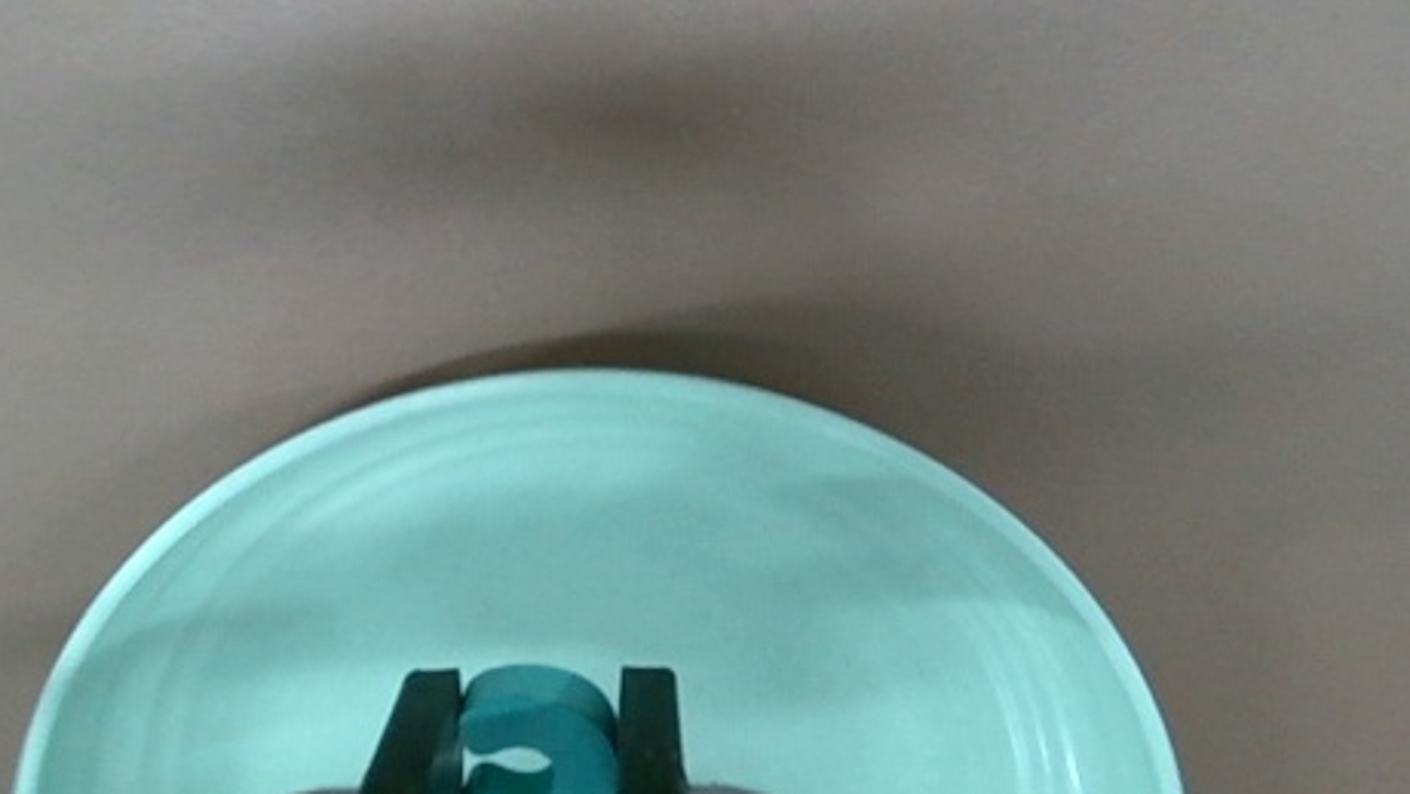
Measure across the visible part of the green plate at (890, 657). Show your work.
Real size ≈ 16.4 cm
Opposite edges: (103, 594), (1155, 703)
Size in the image = sqrt((1155 - 103)^2 + (703 - 594)^2) = 1058 px
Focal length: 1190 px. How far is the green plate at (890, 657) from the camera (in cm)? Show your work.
Distance = focal length * real size / size in the image = 1190 * 16.4 / 1058 = 18.4 cm
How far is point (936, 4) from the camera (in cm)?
18.3
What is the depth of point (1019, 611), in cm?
18.7
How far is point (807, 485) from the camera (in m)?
0.187
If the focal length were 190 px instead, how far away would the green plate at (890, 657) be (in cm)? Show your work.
Distance = focal length * real size / size in the image = 190 * 16.4 / 1058 = 2.9 cm
